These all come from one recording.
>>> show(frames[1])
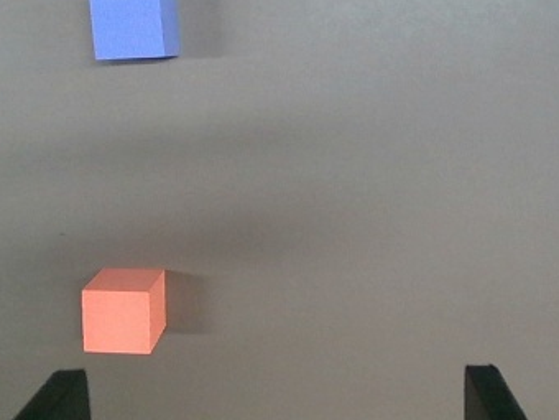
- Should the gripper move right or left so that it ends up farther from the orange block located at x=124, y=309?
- Right.
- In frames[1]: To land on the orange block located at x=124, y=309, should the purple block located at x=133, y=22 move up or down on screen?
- Down.
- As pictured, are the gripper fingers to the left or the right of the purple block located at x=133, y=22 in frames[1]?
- Right.
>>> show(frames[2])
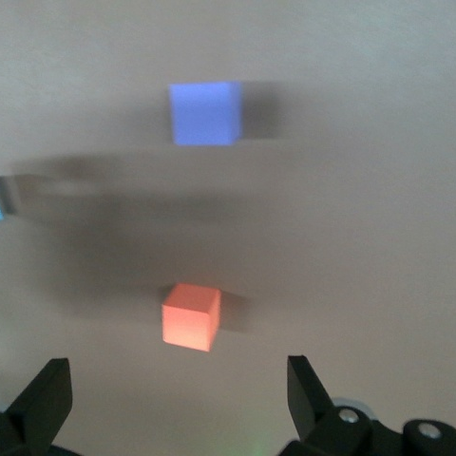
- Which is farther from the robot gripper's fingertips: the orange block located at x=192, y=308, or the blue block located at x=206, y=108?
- The orange block.
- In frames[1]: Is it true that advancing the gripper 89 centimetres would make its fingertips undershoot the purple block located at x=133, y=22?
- No.
